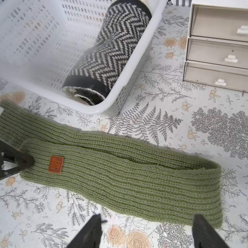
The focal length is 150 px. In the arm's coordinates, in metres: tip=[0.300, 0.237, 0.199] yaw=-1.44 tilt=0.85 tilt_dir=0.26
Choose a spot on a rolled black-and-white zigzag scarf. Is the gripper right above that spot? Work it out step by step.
Rolled black-and-white zigzag scarf: at (110, 54)
Going straight down, the gripper lands at: (162, 209)
Error right in the image: about -0.074 m
Error up in the image: about 0.224 m
Image right, in the arm's axes = (cos(yaw), sin(yaw)) = (cos(-1.44), sin(-1.44)) = (0.130, -0.991)
Image up, in the arm's axes = (-sin(yaw), cos(yaw)) = (0.991, 0.130)
Move = error right * image right + error up * image up = -0.074 * (0.130, -0.991) + 0.224 * (0.991, 0.130) = (0.212, 0.102) m
New position = tip + move = (0.300, 0.237) + (0.212, 0.102) = (0.512, 0.339) m
Distance to move = sqrt(0.212^2 + 0.102^2) = 0.235 m
Lined up (within 0.02 m)? 0.235 >= 0.02, so no
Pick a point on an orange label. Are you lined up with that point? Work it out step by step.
Orange label: at (55, 164)
Going straight down, the gripper lands at: (162, 209)
Error right in the image: about -0.219 m
Error up in the image: about 0.076 m
Image right, in the arm's axes = (cos(yaw), sin(yaw)) = (cos(-1.44), sin(-1.44)) = (0.130, -0.991)
Image up, in the arm's axes = (-sin(yaw), cos(yaw)) = (0.991, 0.130)
Move = error right * image right + error up * image up = -0.219 * (0.130, -0.991) + 0.076 * (0.991, 0.130) = (0.047, 0.227) m
New position = tip + move = (0.300, 0.237) + (0.047, 0.227) = (0.347, 0.464) m
Distance to move = sqrt(0.047^2 + 0.227^2) = 0.232 m
Lined up (within 0.02 m)? 0.232 >= 0.02, so no
